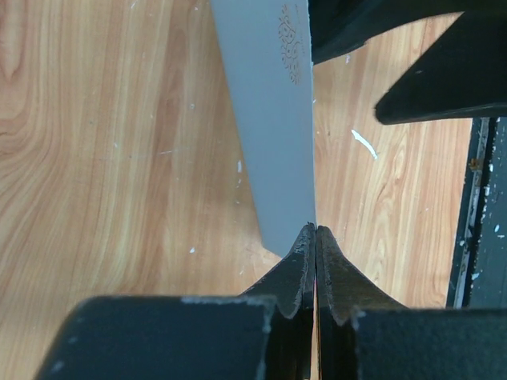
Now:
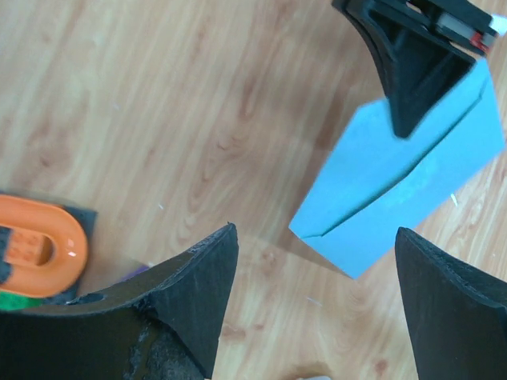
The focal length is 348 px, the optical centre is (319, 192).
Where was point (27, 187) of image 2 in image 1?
out of view
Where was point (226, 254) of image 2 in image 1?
on the gripper
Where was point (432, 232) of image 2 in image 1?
[354, 198]
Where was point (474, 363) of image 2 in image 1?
on the gripper
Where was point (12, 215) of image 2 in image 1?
out of view
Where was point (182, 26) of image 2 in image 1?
out of view
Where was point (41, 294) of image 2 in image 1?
out of view
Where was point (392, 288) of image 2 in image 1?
hidden
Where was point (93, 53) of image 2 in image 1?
out of view
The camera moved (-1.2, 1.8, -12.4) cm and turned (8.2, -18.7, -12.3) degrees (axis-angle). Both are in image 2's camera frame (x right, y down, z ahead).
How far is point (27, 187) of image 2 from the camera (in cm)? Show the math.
Match in image 1: out of view, so can't triangulate
Depth ~ 38.5 cm
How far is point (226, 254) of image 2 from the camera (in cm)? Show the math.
Match in image 1: it moves with the camera, so can't triangulate
Depth ~ 13.1 cm
